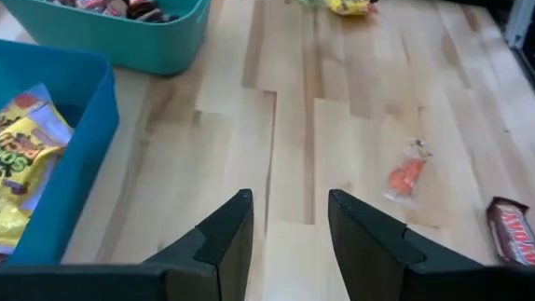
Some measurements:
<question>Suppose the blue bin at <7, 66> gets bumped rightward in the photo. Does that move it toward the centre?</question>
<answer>Yes</answer>
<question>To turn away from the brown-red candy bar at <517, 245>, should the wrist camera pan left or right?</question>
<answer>Left</answer>
